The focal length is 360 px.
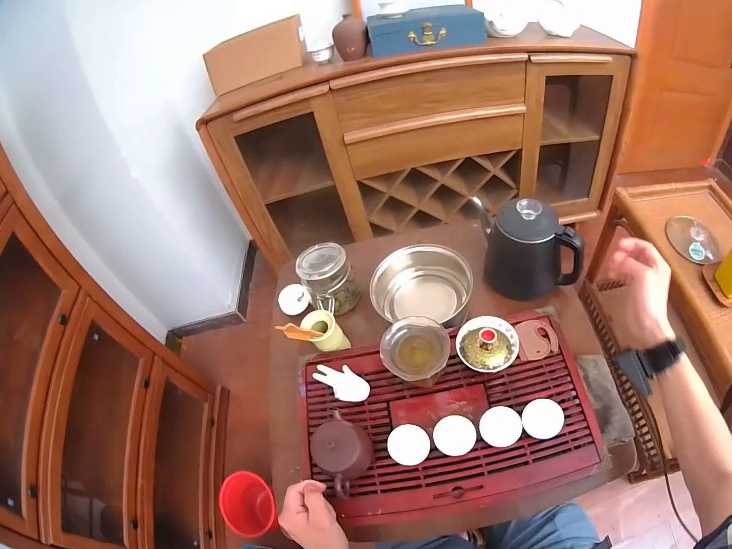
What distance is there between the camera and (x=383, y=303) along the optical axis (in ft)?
2.069

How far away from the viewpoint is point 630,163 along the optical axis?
1.456m

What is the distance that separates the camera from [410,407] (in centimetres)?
47.8

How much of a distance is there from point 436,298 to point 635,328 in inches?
13.21

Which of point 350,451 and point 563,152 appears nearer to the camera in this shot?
point 350,451

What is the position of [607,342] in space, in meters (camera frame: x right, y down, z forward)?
(0.706, 0.205, 0.867)

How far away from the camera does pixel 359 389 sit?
19.70 inches

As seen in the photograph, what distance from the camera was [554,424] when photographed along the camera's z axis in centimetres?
36.9

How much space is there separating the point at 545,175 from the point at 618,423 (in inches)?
61.31

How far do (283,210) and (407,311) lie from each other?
1043mm

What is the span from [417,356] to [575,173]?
5.226ft

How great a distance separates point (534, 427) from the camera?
37.4 cm

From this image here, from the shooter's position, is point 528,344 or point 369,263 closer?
point 528,344

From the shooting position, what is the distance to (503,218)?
53.5 cm

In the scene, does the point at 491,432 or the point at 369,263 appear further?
the point at 369,263

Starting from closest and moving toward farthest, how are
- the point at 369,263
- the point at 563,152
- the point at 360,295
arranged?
the point at 360,295
the point at 369,263
the point at 563,152

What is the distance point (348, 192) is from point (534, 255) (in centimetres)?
71.8

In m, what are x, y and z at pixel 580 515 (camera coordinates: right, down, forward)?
(0.321, 0.404, 0.406)

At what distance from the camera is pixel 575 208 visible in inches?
49.14

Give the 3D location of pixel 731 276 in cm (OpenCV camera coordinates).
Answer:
(72.6, -0.3, 43.6)

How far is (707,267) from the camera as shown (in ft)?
1.672

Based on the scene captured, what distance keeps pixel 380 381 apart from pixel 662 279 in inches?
16.56

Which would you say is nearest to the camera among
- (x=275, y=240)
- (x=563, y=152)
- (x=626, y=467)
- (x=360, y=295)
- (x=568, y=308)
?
(x=626, y=467)
